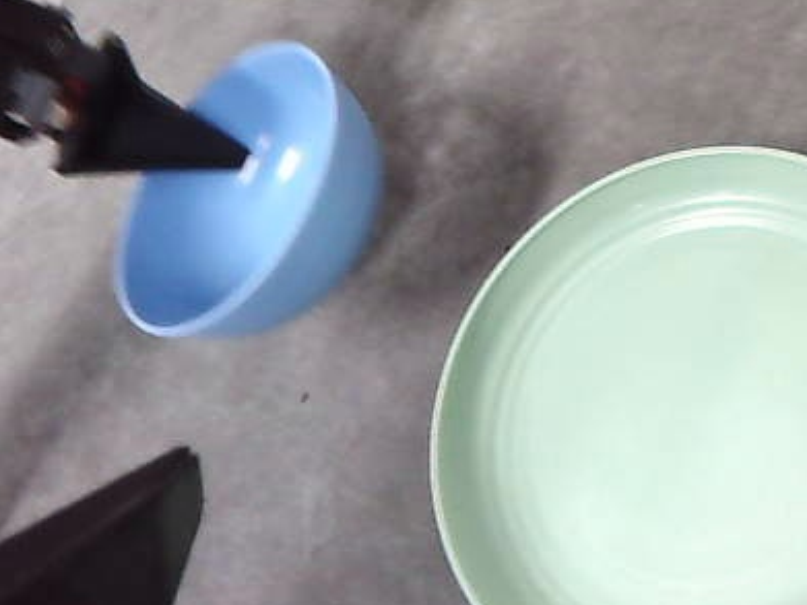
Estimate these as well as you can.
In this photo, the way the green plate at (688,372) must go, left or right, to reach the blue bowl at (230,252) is left.
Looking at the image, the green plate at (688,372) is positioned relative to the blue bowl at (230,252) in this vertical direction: down.
